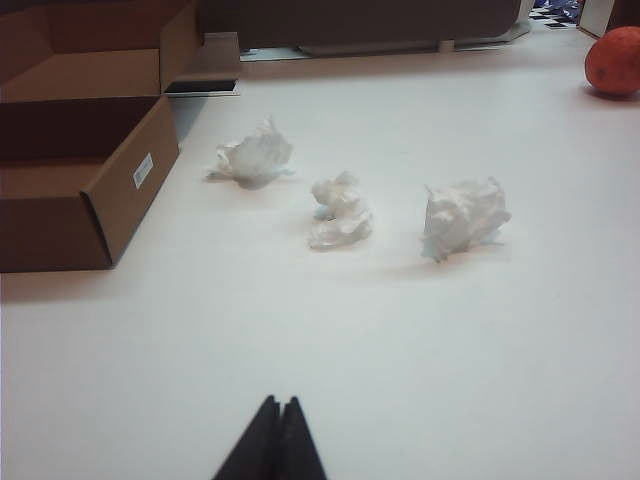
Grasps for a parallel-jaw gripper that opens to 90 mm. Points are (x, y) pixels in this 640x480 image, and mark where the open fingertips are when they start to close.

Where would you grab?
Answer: [[314, 219], [378, 209]]

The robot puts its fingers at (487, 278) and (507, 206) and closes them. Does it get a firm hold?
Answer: No

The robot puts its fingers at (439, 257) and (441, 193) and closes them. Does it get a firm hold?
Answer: Yes

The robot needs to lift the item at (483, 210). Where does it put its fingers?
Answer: [[411, 229], [514, 221]]

